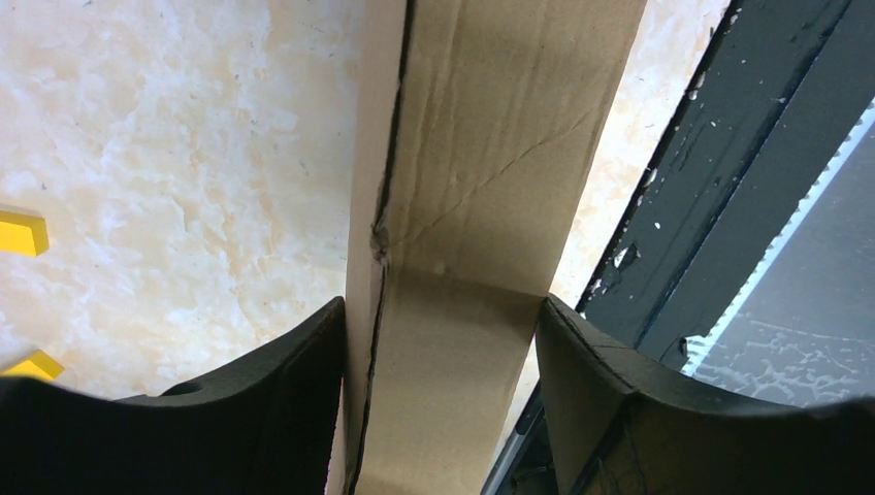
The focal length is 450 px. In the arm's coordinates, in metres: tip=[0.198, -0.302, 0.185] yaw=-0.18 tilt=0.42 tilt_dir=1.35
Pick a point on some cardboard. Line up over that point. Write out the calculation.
Cardboard: at (475, 143)
Spot straight below the gripper: (444, 305)
Offset right in the image ≈ 0.007 m
Offset up in the image ≈ 0.058 m
Image right, in the arm's axes = (cos(yaw), sin(yaw)) = (cos(-0.18), sin(-0.18)) = (0.984, -0.179)
Image up, in the arm's axes = (-sin(yaw), cos(yaw)) = (0.179, 0.984)
Move = offset right × image right + offset up × image up = 0.007 × (0.984, -0.179) + 0.058 × (0.179, 0.984) = (0.017, 0.056) m
New position = tip + move = (0.198, -0.302) + (0.017, 0.056) = (0.215, -0.246) m
Length of the move = √(0.017² + 0.056²) = 0.059 m
Lined up before the move (within 0.02 m)? 0.059 ≥ 0.02, so no
